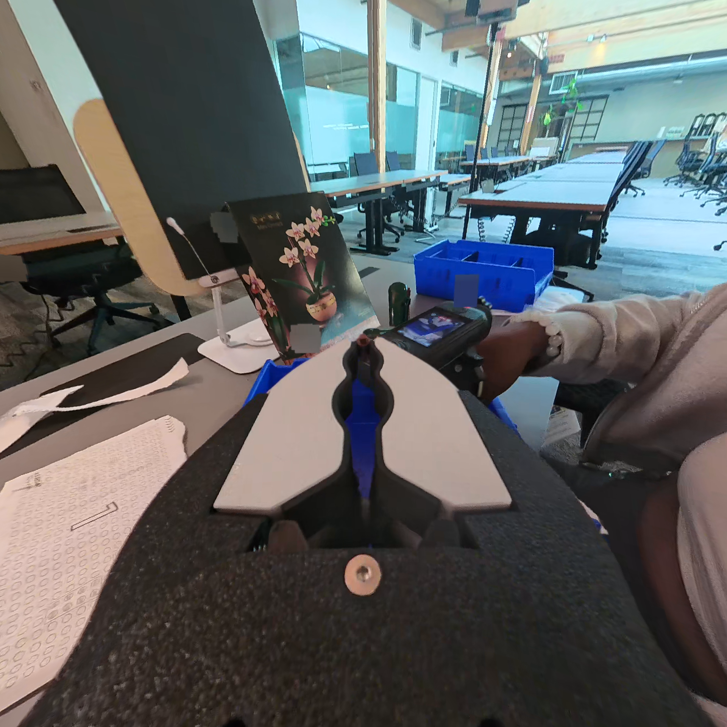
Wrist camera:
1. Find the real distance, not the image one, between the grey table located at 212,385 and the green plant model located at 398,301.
33.3 centimeters
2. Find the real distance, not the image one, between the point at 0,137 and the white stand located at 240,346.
687.1 centimeters
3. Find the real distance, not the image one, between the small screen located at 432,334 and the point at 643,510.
33.1 centimeters
